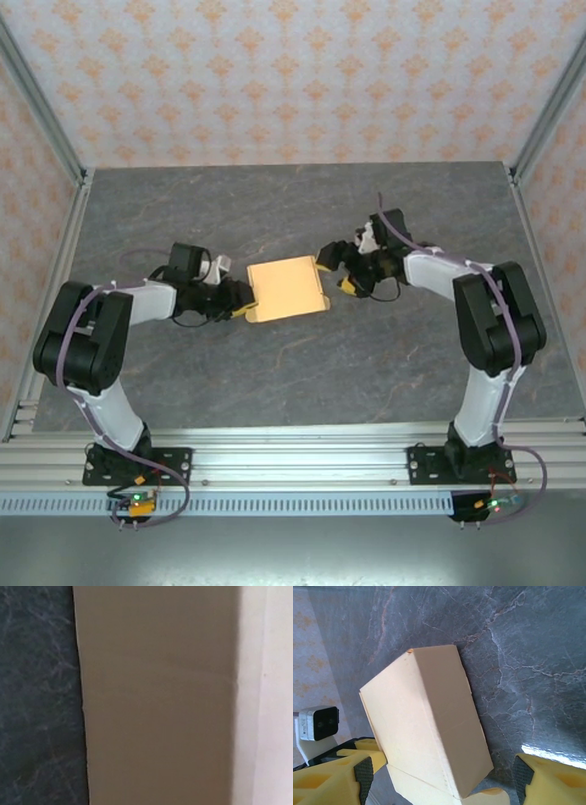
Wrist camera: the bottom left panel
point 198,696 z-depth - 7.2 centimetres
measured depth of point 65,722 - 9.6 centimetres
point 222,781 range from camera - 7.1 centimetres
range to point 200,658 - 7.1 centimetres
